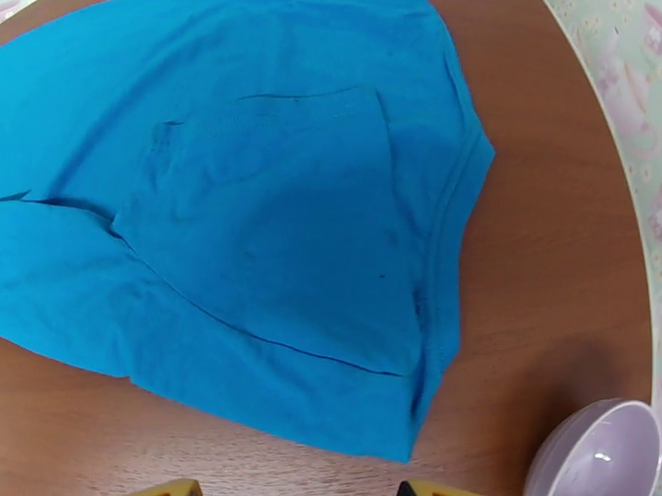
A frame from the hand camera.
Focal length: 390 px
<question>As the wrist camera sees it, which direction, left or right, brings the gripper toward contact with the blue hem?</question>
<answer>right</answer>
<question>To group a napkin with the lilac bowl at x=597, y=473, which side of the photo, left or right, should it be placed on?</question>
<answer>right</answer>
<question>To bring the blue hem within the gripper's grasp, should the gripper travel toward the camera image's left side?</question>
<answer>no</answer>
<question>Suppose someone pokes the lilac bowl at x=597, y=473 so it slides left in the picture; does it go away from the centre or toward the centre of the frame?</question>
<answer>toward the centre</answer>
